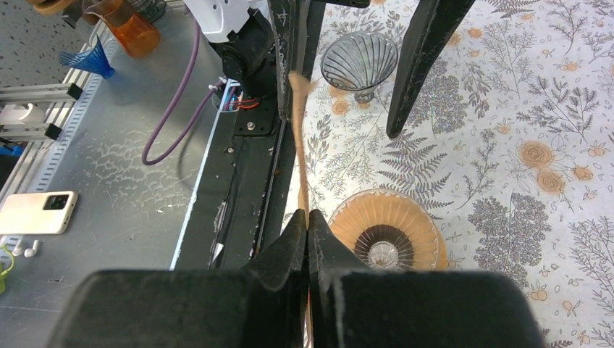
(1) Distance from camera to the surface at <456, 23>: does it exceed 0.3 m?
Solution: Nope
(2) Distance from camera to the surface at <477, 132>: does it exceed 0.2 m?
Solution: Yep
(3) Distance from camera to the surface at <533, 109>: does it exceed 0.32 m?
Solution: Yep
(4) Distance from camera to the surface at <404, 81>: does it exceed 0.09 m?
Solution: Yep
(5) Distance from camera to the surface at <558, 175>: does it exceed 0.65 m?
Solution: Nope
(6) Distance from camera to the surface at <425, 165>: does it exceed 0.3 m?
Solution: Yep
